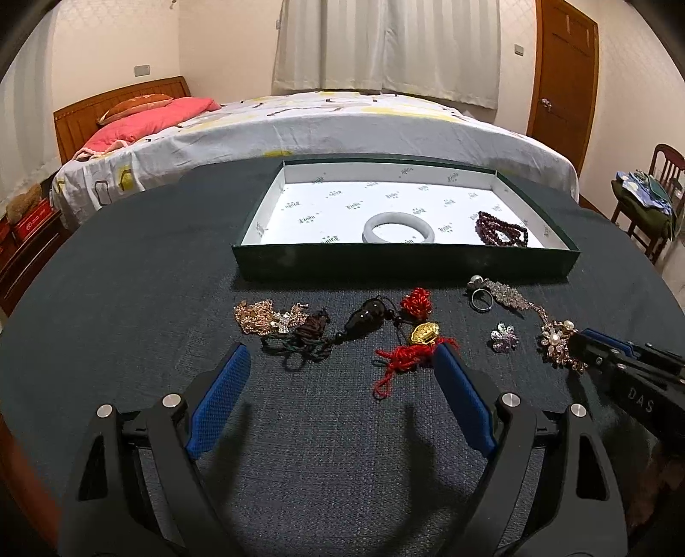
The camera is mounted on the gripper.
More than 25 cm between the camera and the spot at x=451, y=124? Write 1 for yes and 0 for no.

1

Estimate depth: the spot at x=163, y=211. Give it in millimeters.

315 mm

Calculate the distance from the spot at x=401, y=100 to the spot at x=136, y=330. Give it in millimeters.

1455 mm

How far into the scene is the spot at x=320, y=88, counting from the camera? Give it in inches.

60.6 in

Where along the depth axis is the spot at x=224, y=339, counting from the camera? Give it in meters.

0.164 m

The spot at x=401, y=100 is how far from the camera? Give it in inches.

44.9 in

